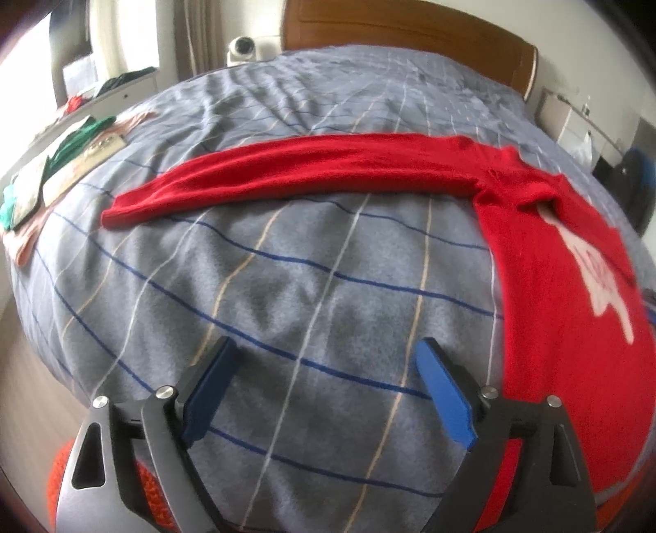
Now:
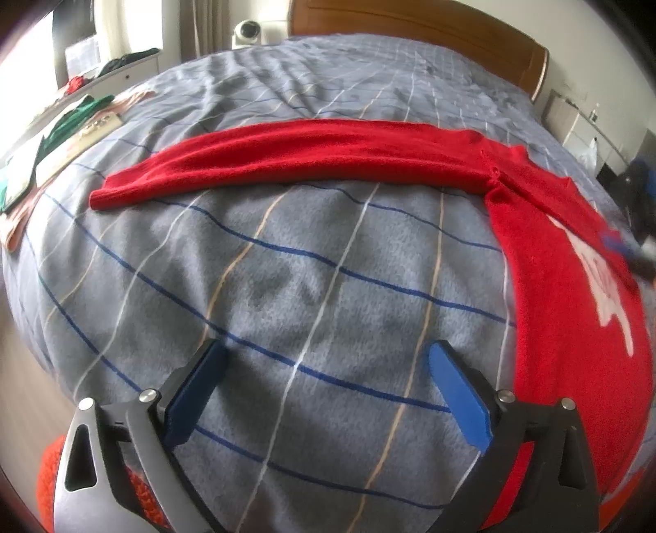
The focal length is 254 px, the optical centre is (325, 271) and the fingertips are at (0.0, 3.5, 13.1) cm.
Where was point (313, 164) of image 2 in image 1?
[308, 179]
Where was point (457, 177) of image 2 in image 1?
[445, 183]
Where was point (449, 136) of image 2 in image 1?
[439, 144]
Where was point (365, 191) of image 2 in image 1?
[356, 202]
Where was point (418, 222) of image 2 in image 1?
[406, 227]
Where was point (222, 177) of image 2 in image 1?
[225, 195]
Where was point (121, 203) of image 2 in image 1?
[132, 221]
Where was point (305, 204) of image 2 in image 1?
[301, 217]
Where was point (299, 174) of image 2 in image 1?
[296, 189]
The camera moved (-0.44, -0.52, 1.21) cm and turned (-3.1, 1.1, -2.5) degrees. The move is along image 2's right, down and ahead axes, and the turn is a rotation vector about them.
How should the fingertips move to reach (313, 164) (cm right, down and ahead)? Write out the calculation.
Same point in image 1: (308, 179)
Lens distortion: small
Without the rotation = (308, 179) rotated by (3.1, -1.1, 2.5) degrees = (307, 162)
Disparity in x = 307 - 313 = -6 px, too small to triangulate
Depth by eye ~ 14.7 cm
Right of the camera ~ -0.7 cm
Down from the camera ~ -6.6 cm
From the fingertips = (right, down, depth) - fingertips = (-0.7, -6.6, 14.7) - (0.0, 3.5, 13.1) = (-0.7, -10.1, 1.6) cm
Between the fingers? no
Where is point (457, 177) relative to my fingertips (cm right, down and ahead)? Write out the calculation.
Same point in image 1: (445, 183)
Lens distortion: too large to triangulate
Depth by eye ~ 16.7 cm
Right of the camera ~ 10.1 cm
Down from the camera ~ -7.3 cm
From the fingertips = (right, down, depth) - fingertips = (10.1, -7.3, 16.7) - (0.0, 3.5, 13.1) = (10.1, -10.8, 3.6) cm
Between the fingers? no
